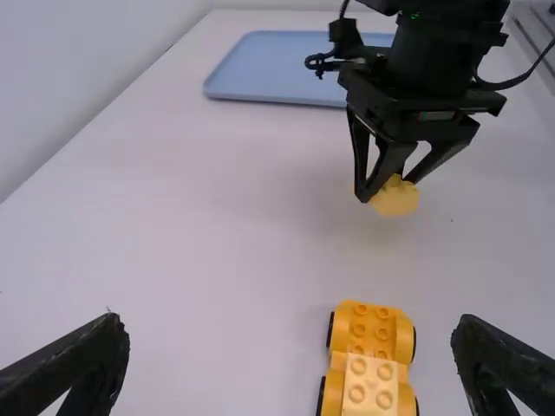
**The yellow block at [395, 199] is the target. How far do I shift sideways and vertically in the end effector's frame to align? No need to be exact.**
9 cm to the right, then 4 cm down.

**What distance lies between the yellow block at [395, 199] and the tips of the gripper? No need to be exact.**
Approximately 21 cm.

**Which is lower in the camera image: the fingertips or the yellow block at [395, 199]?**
The fingertips.

